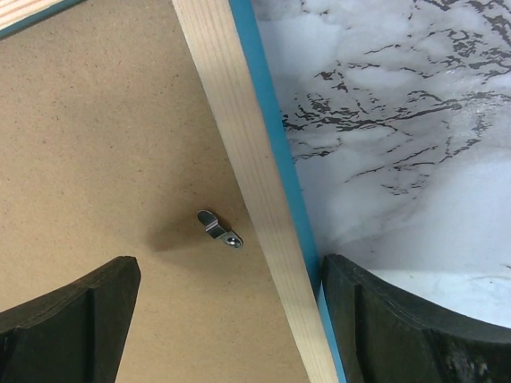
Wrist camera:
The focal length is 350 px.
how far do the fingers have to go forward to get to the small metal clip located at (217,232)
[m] About 0.008 m.
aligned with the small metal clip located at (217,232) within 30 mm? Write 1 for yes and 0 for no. 1
